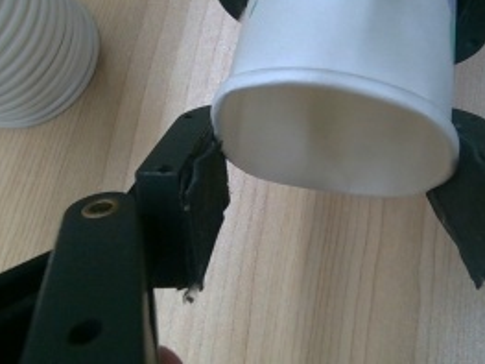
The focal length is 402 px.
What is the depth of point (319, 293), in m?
0.16
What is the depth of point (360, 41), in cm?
6.9
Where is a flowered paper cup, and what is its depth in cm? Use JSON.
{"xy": [345, 59], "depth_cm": 6.8}
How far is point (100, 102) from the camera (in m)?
0.18
